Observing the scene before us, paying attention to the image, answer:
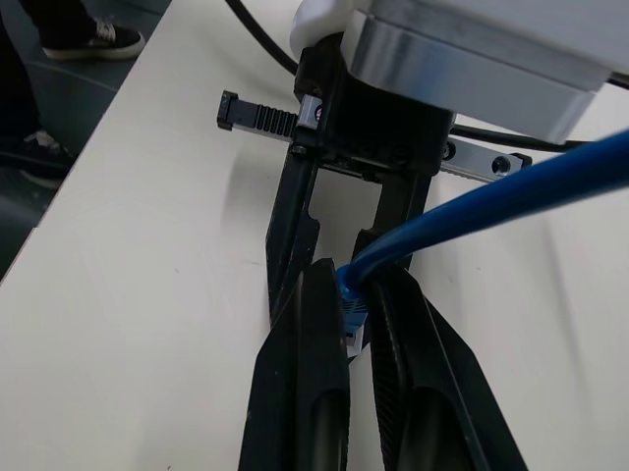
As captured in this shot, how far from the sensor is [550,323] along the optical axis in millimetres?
177

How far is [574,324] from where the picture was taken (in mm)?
180

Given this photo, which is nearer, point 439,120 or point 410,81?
point 410,81

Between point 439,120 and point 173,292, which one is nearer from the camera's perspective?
point 439,120

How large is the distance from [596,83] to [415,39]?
0.03 metres

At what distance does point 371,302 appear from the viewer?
0.08 m

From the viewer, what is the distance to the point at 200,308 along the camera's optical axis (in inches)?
5.75

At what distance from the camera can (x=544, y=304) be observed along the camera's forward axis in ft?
0.59

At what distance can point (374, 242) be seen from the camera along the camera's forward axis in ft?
0.24

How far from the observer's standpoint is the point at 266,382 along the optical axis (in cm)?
6.2

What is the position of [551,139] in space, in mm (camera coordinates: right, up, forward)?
(41, 17, 65)

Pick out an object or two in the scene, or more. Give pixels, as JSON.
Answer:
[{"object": "blue cable", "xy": [490, 201]}]

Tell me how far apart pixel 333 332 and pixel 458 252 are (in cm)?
13.2

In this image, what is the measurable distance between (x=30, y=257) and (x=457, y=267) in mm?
175

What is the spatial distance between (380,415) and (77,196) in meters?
0.15

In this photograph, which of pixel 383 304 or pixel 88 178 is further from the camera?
pixel 88 178

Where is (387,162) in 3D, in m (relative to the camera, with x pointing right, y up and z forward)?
(0.022, 0.022, 0.112)

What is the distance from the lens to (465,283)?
0.574 feet
